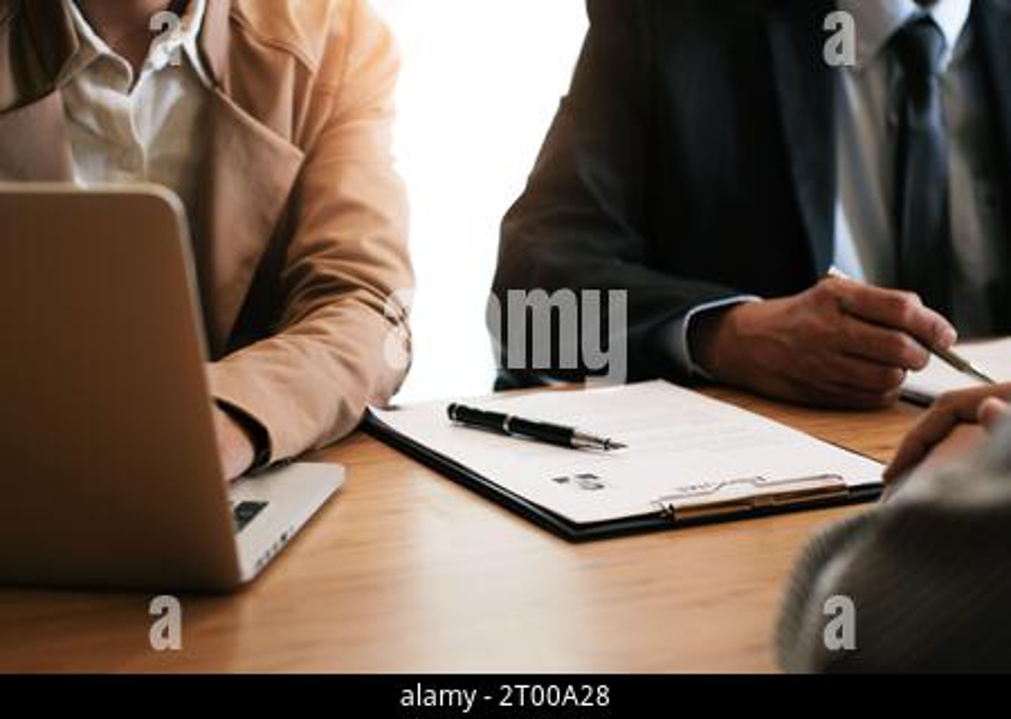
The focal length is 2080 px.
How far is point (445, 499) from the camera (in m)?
1.369
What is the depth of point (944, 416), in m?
1.258
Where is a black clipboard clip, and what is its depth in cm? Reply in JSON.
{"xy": [751, 495], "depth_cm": 133.6}
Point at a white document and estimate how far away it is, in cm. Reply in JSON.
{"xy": [648, 463], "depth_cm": 140.0}
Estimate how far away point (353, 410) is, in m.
1.517
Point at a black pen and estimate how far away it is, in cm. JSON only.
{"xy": [531, 430], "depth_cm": 147.4}
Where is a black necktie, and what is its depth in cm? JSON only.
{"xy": [924, 167], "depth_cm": 193.8}
